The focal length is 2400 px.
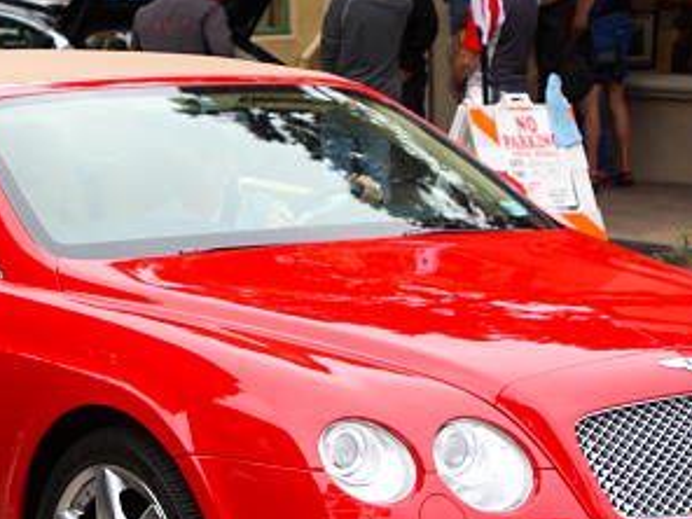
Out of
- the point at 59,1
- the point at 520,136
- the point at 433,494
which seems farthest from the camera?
the point at 59,1

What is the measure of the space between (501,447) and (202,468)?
0.64m

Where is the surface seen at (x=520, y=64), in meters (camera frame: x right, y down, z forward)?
(1.00, -1.12, 13.88)

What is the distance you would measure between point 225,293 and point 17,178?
2.77ft

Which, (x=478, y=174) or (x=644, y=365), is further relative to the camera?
(x=478, y=174)

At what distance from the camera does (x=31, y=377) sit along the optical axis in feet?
18.5

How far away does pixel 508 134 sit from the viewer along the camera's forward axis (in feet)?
37.1

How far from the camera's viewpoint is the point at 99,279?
574cm

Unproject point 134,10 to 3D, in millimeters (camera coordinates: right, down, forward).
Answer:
(-1364, -1607, 15421)

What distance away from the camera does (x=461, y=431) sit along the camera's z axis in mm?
5004

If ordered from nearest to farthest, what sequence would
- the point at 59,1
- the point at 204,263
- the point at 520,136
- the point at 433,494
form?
the point at 433,494
the point at 204,263
the point at 520,136
the point at 59,1

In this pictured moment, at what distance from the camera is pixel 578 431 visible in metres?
5.04

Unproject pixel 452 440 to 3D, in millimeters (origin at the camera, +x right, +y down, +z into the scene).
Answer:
(221, 377, 4994)

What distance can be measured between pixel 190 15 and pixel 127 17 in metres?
2.55

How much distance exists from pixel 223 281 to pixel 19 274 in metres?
0.53

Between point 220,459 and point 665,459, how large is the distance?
940 millimetres

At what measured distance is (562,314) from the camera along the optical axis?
5539mm

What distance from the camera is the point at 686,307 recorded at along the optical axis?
5754 millimetres

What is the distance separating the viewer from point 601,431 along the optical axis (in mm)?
5069

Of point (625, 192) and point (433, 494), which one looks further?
point (625, 192)

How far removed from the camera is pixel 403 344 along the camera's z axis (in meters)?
5.21

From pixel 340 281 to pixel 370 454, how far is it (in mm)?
890
